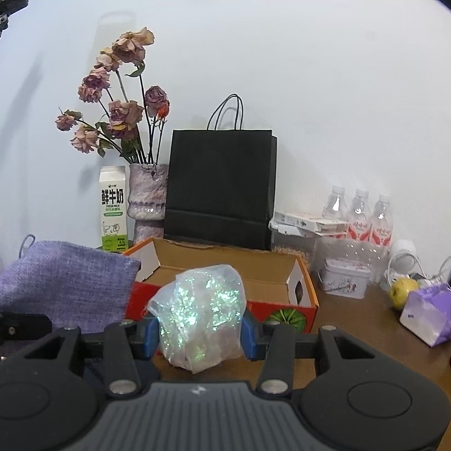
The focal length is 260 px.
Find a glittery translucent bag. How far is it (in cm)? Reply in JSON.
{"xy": [200, 309], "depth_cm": 12.4}
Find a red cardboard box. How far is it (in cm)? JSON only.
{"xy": [277, 281], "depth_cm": 53.6}
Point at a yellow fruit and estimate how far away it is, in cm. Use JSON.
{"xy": [404, 285], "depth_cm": 39.3}
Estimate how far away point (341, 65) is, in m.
0.456
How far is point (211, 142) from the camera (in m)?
0.555
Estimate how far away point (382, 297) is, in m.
0.473
